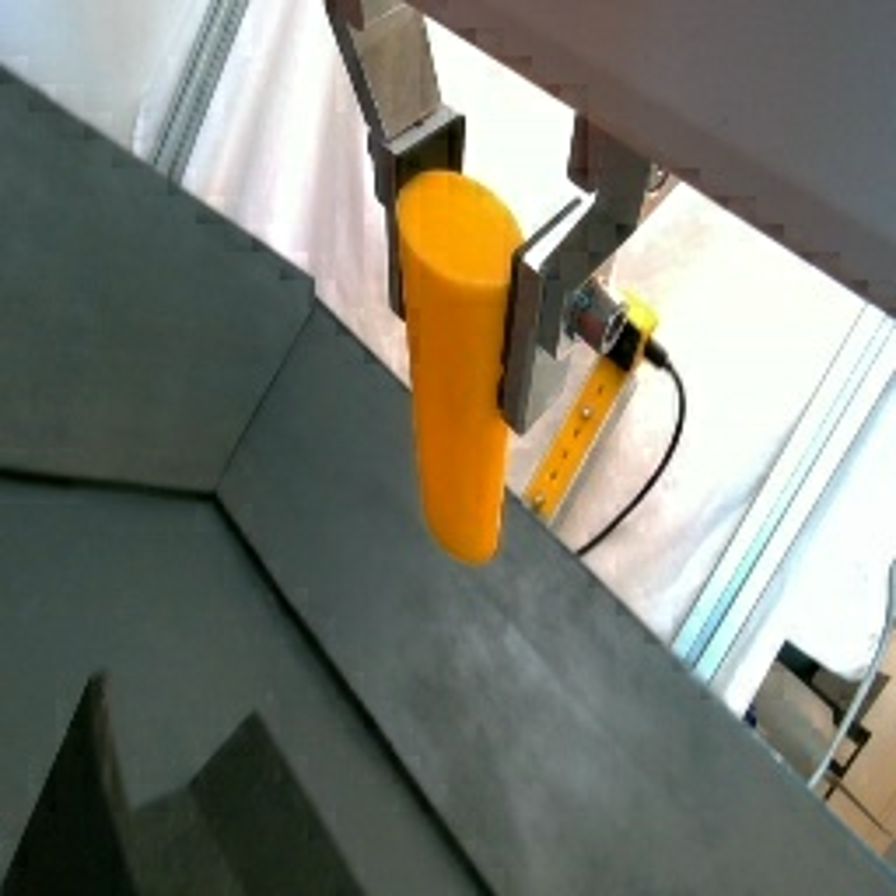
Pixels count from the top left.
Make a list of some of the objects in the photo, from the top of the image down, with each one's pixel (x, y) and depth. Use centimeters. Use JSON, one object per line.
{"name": "dark gray foam block", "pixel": [141, 330], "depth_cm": 43.6}
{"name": "yellow perforated metal bracket", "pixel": [596, 397], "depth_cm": 54.0}
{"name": "dark gray foam block", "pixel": [162, 596], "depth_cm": 36.5}
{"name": "dark gray foam block", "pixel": [551, 733], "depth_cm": 39.7}

